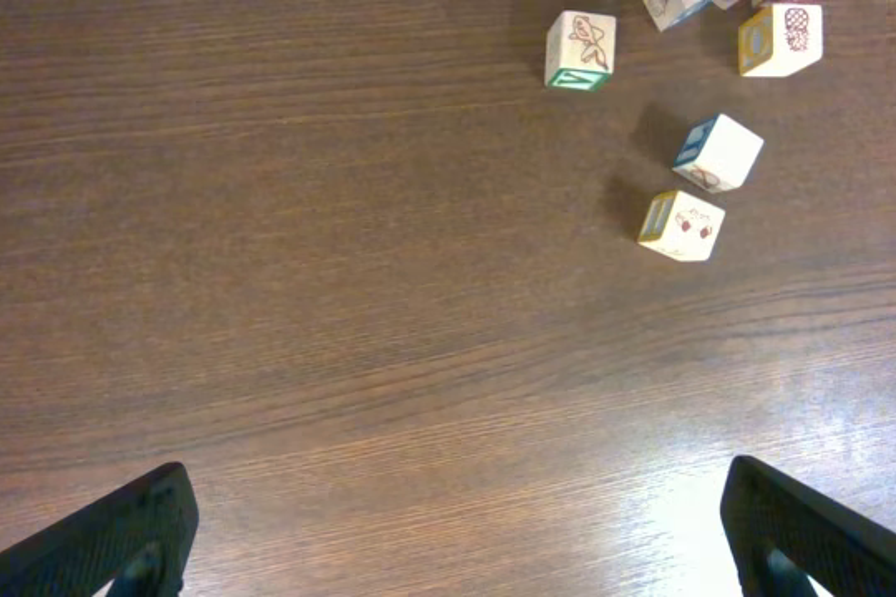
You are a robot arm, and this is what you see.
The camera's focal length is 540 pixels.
[request] Hey, is the cube near (684, 218) within 10 centimeters of your fingertips right now? Answer yes or no.
[reply] No.
[request] From the wrist cam's point of view, where is the K-and-pineapple block near (581, 38) relative to the gripper's aim, horizontally and vertically? Answer in a sentence.
[reply] In the plane at right angles to the fingers, the tool must move to align with the K-and-pineapple block near (581, 38) by 6.3 centimeters to the right and 7.1 centimeters up.
[request] Need depth of the K-and-pineapple block near (581, 38) from the camera. Answer in a sentence.
[reply] The K-and-pineapple block near (581, 38) appears at a camera distance of 28.4 centimeters.
